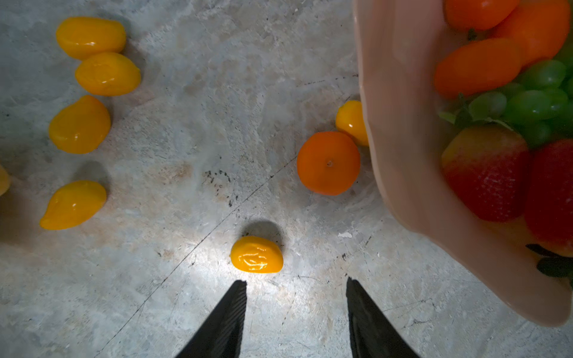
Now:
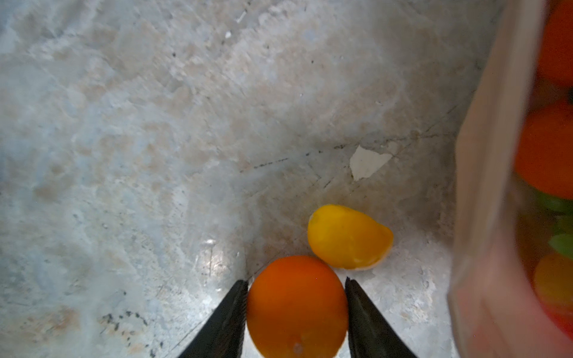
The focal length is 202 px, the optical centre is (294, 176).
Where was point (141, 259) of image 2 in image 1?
[233, 136]
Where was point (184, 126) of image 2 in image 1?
[267, 57]
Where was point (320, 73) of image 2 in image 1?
[345, 32]
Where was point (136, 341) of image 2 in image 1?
[222, 192]
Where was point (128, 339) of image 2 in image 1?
[217, 190]
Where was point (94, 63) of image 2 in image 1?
[226, 22]
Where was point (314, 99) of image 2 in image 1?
[341, 46]
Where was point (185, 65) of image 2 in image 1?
[272, 24]
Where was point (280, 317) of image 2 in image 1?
[320, 152]
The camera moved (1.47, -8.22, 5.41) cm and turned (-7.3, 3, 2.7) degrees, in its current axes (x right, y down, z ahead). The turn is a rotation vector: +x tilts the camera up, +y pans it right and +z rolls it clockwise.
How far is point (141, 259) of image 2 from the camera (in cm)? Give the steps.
Same point in image 1: (233, 136)
Lens distortion: small
With the camera's turn undone = (233, 136) rotated by (7.3, -3, -2.7) degrees = (216, 111)
Parallax in y = 111 - 259 = -148 px
Pixels from centre = 111 - 176 = -65 px
Depth = (focal length * move down - pixels from centre * move ahead) / parallax = (202 * (-8.22) - (-65) * 5.41) / (-148) = (-1660.44 - (-351.65)) / (-148) = -1308.79 / (-148) = 8.8 cm
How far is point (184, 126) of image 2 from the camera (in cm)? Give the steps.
Same point in image 1: (267, 57)
Lens distortion: small, but non-square pixels can throw off triangulation
Depth by eye ~ 8.6 cm
